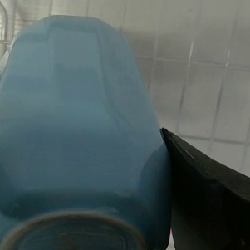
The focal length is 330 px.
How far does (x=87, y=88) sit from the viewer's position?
0.381ft

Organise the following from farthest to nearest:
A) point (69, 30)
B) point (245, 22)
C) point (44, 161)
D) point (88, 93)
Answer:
point (245, 22) → point (69, 30) → point (88, 93) → point (44, 161)

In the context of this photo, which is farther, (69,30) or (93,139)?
(69,30)

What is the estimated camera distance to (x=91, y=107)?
10.9cm

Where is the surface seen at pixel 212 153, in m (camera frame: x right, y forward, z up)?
(0.076, 0.303, -0.024)

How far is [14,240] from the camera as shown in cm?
9.3

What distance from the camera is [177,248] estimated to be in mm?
129

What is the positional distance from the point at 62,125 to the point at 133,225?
0.036m

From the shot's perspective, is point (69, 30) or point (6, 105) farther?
point (69, 30)

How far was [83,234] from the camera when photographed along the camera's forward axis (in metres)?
0.098

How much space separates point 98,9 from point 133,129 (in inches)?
7.18

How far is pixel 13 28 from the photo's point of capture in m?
0.263

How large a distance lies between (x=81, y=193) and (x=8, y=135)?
2.9 centimetres

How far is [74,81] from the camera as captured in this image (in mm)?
118

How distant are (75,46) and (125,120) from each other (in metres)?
0.046

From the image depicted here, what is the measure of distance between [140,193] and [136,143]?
0.017m

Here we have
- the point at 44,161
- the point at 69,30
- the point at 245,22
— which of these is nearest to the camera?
the point at 44,161

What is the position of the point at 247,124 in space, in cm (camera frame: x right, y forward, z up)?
(10.5, 29.7, 0.1)

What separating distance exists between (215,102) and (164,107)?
0.142ft

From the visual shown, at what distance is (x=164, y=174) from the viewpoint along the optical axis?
0.115m

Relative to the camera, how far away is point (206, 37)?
0.904ft

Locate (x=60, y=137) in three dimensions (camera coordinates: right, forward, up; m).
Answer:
(-0.019, 0.098, -0.004)
